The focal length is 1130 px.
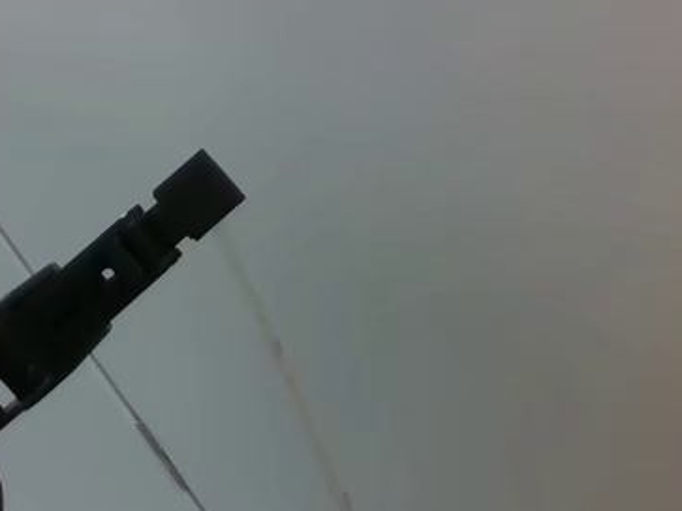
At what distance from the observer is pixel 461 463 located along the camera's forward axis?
1.818 feet

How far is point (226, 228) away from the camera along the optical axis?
566 mm

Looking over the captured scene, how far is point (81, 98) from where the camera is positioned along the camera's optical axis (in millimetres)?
580

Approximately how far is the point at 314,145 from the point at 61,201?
164mm

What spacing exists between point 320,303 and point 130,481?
191 mm

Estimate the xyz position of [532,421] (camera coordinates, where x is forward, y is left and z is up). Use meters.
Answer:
(0.528, -0.087, -0.076)

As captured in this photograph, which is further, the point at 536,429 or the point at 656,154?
the point at 536,429

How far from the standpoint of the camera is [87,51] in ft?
1.862

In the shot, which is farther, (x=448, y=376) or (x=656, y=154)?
(x=448, y=376)

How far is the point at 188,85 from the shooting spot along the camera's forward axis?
0.546 m

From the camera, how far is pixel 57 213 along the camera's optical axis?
61.5cm

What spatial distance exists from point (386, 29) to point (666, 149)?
0.126 m

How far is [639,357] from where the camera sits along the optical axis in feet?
1.622

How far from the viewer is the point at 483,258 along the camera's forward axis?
1.672 ft

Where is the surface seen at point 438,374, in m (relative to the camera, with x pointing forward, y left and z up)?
(0.541, -0.046, -0.056)

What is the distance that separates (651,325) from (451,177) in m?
0.104

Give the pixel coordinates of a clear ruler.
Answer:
[294, 386]

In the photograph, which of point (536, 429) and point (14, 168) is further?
point (14, 168)
